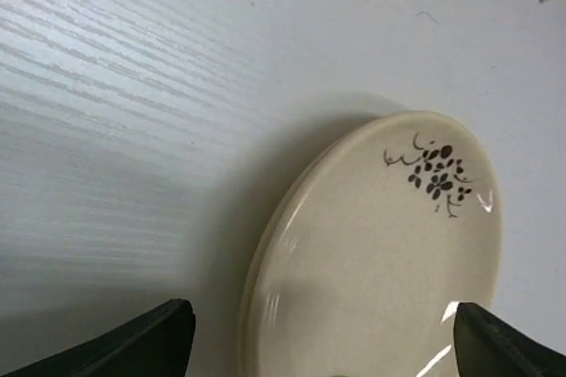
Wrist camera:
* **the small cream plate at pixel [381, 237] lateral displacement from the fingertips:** Right 2 cm
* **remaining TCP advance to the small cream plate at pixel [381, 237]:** 6 cm
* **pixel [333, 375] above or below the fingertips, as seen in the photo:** Below
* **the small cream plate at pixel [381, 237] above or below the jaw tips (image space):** Above
